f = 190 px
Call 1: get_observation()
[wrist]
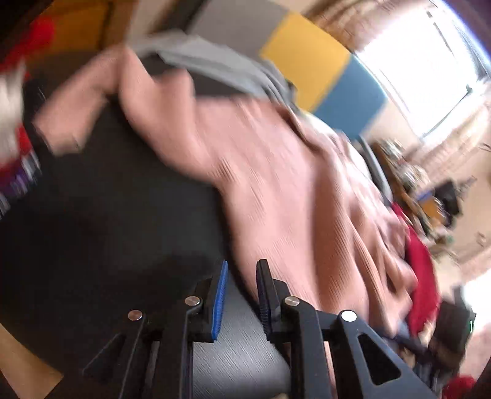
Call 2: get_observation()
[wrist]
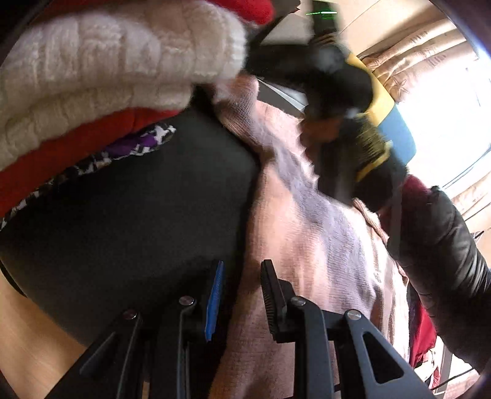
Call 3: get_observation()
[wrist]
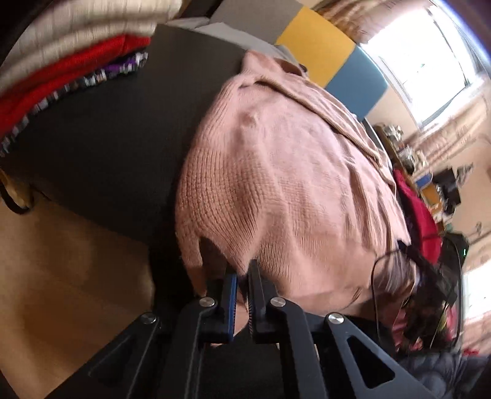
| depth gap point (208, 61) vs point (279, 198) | 0.120 m. |
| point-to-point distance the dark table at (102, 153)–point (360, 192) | 0.283 m. |
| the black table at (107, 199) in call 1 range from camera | 0.139 m. |
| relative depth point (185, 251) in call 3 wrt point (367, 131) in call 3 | -0.841 m. |
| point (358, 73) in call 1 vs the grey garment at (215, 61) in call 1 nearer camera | The grey garment at (215, 61) in call 1. |
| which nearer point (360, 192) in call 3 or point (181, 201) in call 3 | Point (181, 201) in call 3. |
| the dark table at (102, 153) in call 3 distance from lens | 0.103 m. |
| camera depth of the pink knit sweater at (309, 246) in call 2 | 0.167 m. |
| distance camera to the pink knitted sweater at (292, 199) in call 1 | 0.246 m. |
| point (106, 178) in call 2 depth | 0.104 m. |
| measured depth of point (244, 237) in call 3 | 0.109 m. |
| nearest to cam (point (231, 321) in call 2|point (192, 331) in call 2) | Point (192, 331) in call 2. |
